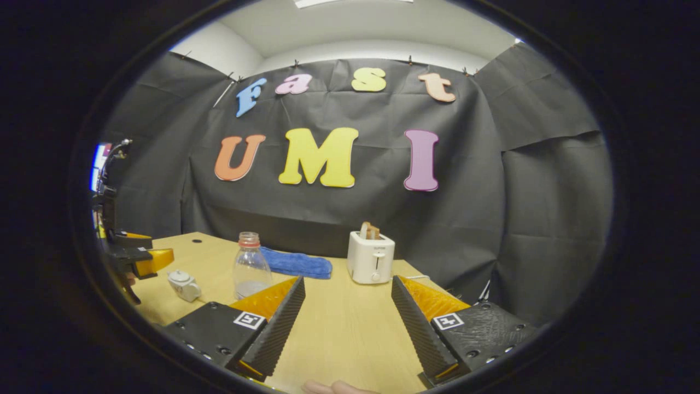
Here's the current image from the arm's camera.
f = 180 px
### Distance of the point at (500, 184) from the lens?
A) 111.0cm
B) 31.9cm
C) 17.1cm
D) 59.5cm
D) 59.5cm

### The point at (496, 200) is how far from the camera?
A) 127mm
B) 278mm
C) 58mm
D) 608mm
D) 608mm

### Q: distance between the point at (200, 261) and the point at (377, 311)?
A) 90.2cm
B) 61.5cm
B) 61.5cm

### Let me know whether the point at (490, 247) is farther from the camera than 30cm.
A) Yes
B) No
A) Yes

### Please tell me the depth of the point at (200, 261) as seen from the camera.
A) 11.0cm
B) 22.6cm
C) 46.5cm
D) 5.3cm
C) 46.5cm

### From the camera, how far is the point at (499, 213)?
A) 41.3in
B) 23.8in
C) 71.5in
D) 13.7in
B) 23.8in

